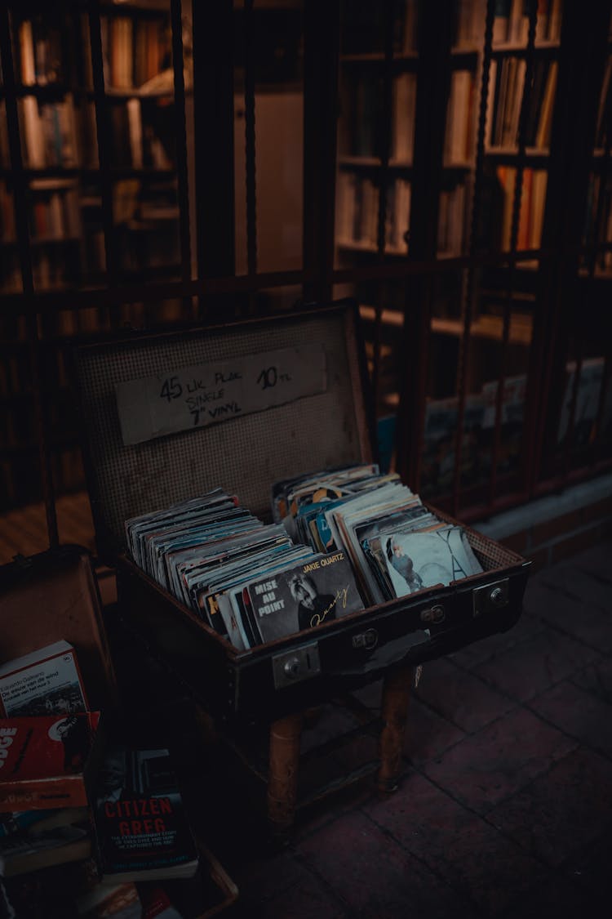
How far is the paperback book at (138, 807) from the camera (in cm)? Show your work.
Edge pixels: (143, 748), (143, 881)
Physical size ≈ 29.7 cm
Apparent size = 881 − 748 = 133 px
Focal length ≈ 790 px
Depth = focal length × physical size ÷ apparent size = 790 × 29.7 ÷ 133 = 176.4 cm
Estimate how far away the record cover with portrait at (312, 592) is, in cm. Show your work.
Edge pixels: (253, 613), (355, 577)
Physical size ≈ 24.0 cm
Apparent size = √((355 − 253)² + (613 − 577)²) = 108 px
Depth = focal length × physical size ÷ apparent size = 790 × 24.0 ÷ 108 = 175.6 cm
